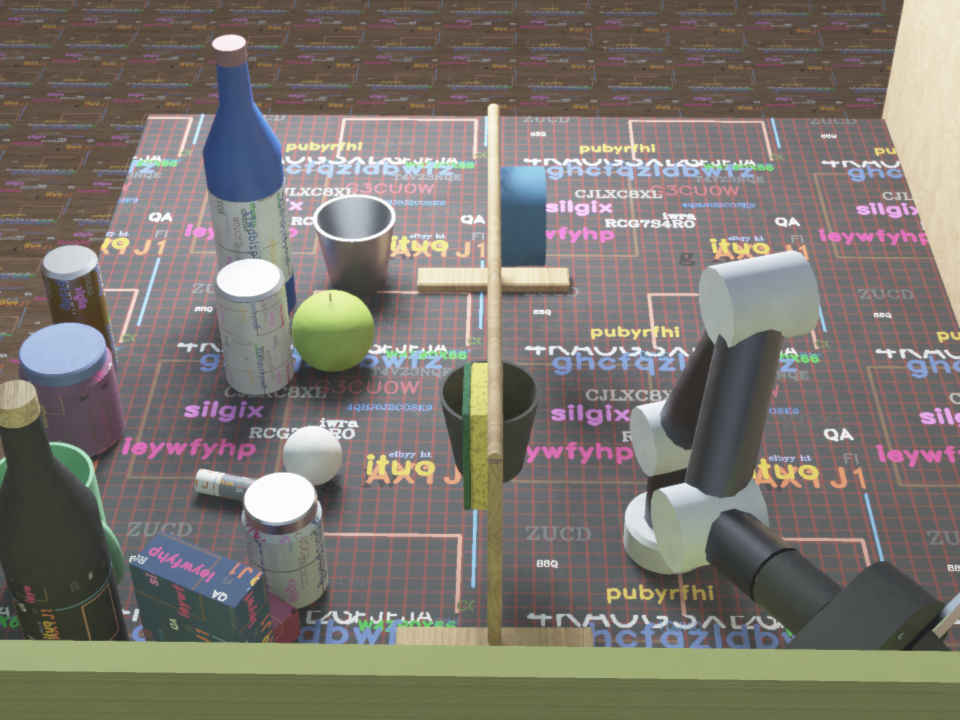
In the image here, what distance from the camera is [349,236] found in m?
1.628

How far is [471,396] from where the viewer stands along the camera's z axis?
118.9cm

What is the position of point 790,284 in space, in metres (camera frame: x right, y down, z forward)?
(0.207, -0.050, 1.017)

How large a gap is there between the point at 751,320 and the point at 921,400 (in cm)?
52.9

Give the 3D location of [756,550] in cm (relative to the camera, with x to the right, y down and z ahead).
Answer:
(17.9, 12.3, 98.7)

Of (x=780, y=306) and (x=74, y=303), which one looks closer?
(x=780, y=306)

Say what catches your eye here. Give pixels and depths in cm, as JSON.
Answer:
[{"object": "ball", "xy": [312, 454], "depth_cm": 135.3}]

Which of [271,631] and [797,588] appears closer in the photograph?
[797,588]

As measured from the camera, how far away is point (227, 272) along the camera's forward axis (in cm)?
143.4

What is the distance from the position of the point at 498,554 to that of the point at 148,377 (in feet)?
1.647

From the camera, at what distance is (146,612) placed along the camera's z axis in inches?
43.69

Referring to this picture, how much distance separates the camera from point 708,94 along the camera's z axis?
341.4cm

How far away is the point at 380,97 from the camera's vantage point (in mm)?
3409

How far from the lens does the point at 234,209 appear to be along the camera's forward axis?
4.858ft

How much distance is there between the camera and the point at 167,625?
1106 millimetres

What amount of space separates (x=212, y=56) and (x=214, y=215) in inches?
85.05

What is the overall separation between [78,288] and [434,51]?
2.261 meters

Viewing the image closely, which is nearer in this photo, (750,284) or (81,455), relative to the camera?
(750,284)
